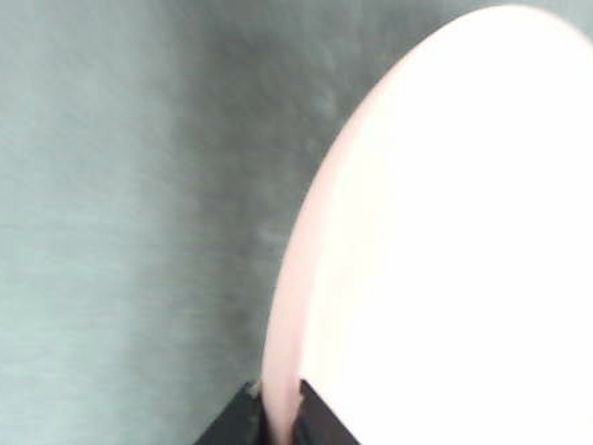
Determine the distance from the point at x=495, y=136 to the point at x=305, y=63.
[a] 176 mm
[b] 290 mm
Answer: a
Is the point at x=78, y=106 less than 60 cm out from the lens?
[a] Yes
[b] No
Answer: a
